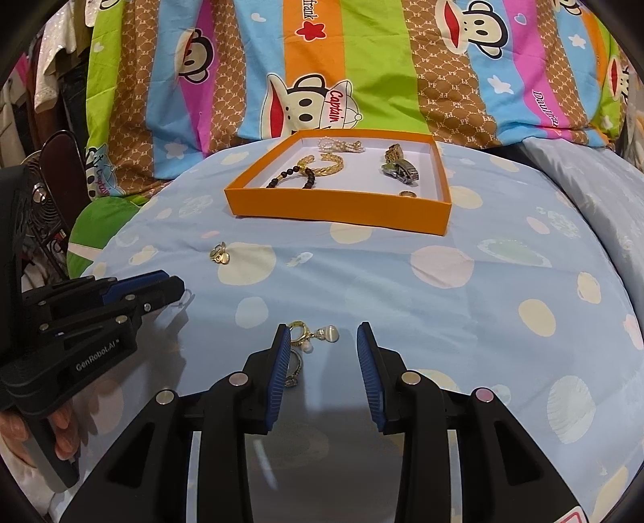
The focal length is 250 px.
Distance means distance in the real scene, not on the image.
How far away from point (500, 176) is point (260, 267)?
321 millimetres

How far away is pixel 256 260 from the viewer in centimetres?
19.5

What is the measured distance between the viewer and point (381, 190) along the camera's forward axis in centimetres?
25.0

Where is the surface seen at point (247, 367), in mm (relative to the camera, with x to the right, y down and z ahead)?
(-29, 37, 86)

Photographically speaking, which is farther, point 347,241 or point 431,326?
point 347,241

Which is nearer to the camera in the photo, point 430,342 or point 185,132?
point 430,342

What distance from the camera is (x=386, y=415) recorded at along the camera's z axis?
64 mm

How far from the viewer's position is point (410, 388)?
0.070 meters

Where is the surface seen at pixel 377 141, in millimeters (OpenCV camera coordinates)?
(80, -194, 330)

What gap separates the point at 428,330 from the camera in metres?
0.135

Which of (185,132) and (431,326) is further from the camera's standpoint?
(185,132)

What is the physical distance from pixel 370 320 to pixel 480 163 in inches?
12.10

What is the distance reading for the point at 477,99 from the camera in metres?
0.352

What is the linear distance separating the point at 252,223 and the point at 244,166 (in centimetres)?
16.8

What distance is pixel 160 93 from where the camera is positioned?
387mm

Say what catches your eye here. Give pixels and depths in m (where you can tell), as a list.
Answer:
- gold heart earring [219,254]: 0.205 m
- gold pearl earring [310,334]: 0.143 m
- silver ring [294,368]
- orange box [338,209]: 0.204 m

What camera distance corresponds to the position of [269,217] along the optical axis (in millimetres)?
235

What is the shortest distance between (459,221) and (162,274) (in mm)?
256
